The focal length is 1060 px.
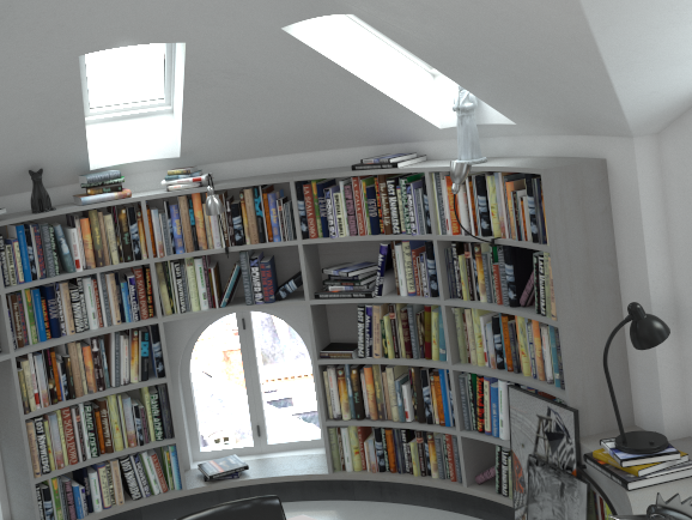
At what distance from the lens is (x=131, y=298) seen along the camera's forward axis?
6.58 m

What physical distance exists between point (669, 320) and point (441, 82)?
6.08ft

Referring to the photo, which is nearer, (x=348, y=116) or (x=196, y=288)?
(x=348, y=116)

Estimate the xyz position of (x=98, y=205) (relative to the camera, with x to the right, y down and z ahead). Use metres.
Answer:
(-1.51, -0.33, 6.39)

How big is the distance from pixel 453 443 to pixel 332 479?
0.86m

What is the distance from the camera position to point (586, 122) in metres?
5.18

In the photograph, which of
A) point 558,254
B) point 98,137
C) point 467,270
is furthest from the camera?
point 98,137

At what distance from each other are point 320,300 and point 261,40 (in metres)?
1.77

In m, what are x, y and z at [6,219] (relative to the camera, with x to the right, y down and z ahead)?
(-1.99, -0.23, 6.11)

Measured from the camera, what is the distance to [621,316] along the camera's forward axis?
5.47m

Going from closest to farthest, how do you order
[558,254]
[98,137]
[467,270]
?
[558,254]
[467,270]
[98,137]

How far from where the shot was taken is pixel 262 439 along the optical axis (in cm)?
728

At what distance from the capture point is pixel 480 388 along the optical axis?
6.15 m

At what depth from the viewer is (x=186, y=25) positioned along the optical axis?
5.42m

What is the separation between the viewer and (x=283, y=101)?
616 centimetres

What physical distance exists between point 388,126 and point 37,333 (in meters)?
2.45

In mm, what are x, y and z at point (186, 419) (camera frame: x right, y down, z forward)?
(-1076, 1068, 7190)

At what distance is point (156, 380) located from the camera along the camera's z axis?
6.65 metres

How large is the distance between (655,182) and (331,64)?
178cm

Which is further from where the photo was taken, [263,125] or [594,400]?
[263,125]

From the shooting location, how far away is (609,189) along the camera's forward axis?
5.36 meters

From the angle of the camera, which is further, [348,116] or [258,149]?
[258,149]

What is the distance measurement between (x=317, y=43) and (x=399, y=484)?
9.07 feet
